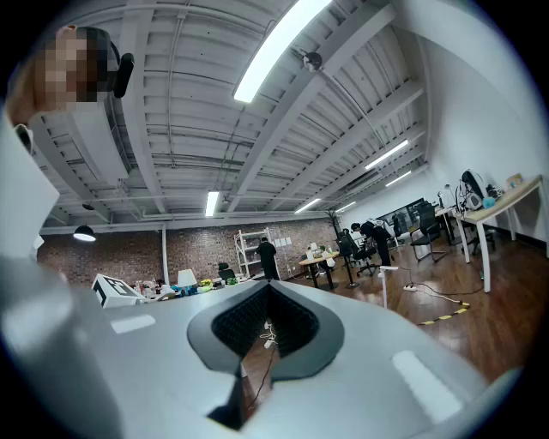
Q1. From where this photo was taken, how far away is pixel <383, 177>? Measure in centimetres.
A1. 444.1 cm.

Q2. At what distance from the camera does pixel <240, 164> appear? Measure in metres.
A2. 2.632 m.

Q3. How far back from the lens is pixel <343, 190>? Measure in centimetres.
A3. 514.1 cm.

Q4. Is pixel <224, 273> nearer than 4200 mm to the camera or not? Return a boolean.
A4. True

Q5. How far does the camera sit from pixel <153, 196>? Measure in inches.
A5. 80.7 in.

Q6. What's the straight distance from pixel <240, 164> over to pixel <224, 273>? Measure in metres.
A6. 2.602 m.

